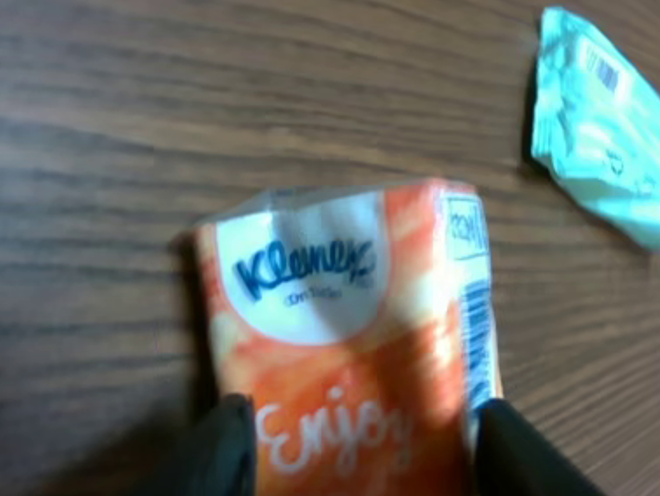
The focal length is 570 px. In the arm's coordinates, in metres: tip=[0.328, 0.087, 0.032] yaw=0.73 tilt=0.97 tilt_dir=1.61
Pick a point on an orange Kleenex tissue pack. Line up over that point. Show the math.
Orange Kleenex tissue pack: at (348, 269)
Where the gripper would land: (370, 425)
Error right in the picture ≈ -0.008 m
Error up in the picture ≈ 0.025 m
Picture right, in the arm's axes = (cos(yaw), sin(yaw)) = (cos(0.73), sin(0.73)) = (0.745, 0.667)
Picture up, in the arm's axes = (-sin(yaw), cos(yaw)) = (-0.667, 0.745)
Move = error right × picture right + error up × picture up = -0.008 × (0.745, 0.667) + 0.025 × (-0.667, 0.745) = (-0.023, 0.013) m
New position = tip + move = (0.328, 0.087) + (-0.023, 0.013) = (0.305, 0.100) m
Length of the move = √((-0.023)² + 0.013²) = 0.026 m
Lined up already (within 0.02 m)? 0.026 ≥ 0.02, so no
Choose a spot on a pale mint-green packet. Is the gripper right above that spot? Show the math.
Pale mint-green packet: at (627, 159)
Where the gripper would land: (370, 425)
Error right in the picture ≈ 0.138 m
Error up in the picture ≈ 0.087 m
Picture right, in the arm's axes = (cos(yaw), sin(yaw)) = (cos(0.73), sin(0.73)) = (0.745, 0.667)
Picture up, in the arm's axes = (-sin(yaw), cos(yaw)) = (-0.667, 0.745)
Move = error right × picture right + error up × picture up = 0.138 × (0.745, 0.667) + 0.087 × (-0.667, 0.745) = (0.045, 0.157) m
New position = tip + move = (0.328, 0.087) + (0.045, 0.157) = (0.373, 0.244) m
Length of the move = √(0.045² + 0.157²) = 0.163 m
Lined up (within 0.02 m)? 0.163 ≥ 0.02, so no
